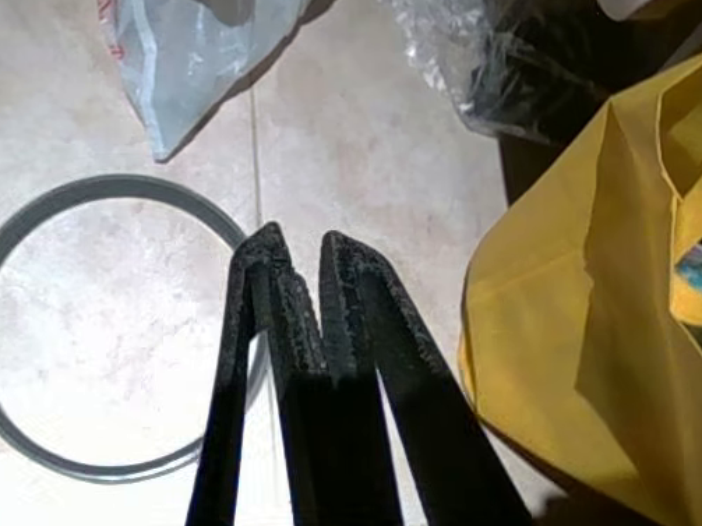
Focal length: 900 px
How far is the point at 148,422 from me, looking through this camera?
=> Maybe 709 mm.
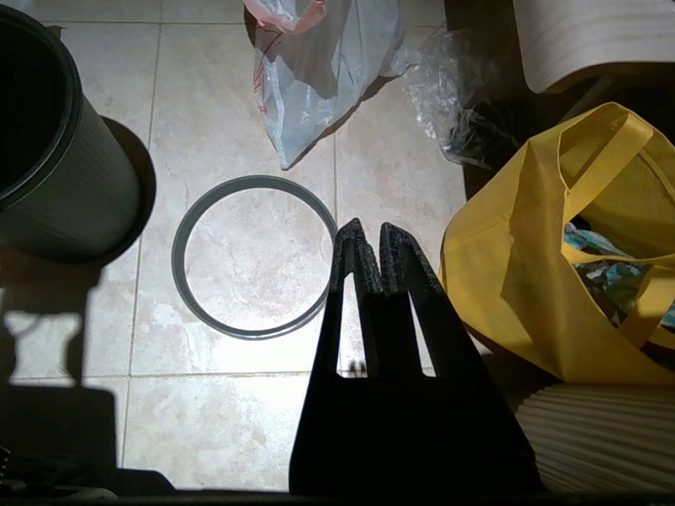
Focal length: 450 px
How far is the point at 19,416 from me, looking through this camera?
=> Maybe 631 mm.
